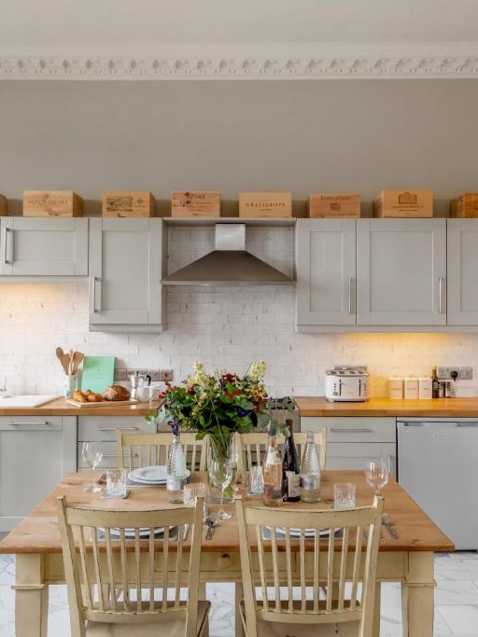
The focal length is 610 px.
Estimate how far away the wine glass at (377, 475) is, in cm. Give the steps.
Endpoints: (377, 458), (377, 494)
Real size ≈ 13.5 cm
Size in the image = 494 - 458 = 36 px
Depth = focal length · real size / size in the image = 610 · 13.5 / 36 = 228.8 cm
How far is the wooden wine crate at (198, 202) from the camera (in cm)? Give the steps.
Endpoints: (170, 204), (220, 204)
Real size ≈ 35.4 cm
Size in the image = 220 - 170 = 50 px
Depth = focal length · real size / size in the image = 610 · 35.4 / 50 = 431.9 cm
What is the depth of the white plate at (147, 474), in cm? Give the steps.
Endpoints: (128, 476), (167, 474)
Real size ≈ 17.9 cm
Size in the image = √((167 - 128)² + (476 - 474)²) = 39 px
Depth = focal length · real size / size in the image = 610 · 17.9 / 39 = 280.0 cm
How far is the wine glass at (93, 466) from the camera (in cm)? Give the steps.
Endpoints: (91, 442), (97, 492)
Real size ≈ 21.3 cm
Size in the image = √((97 - 91)² + (492 - 442)²) = 50 px
Depth = focal length · real size / size in the image = 610 · 21.3 / 50 = 259.9 cm
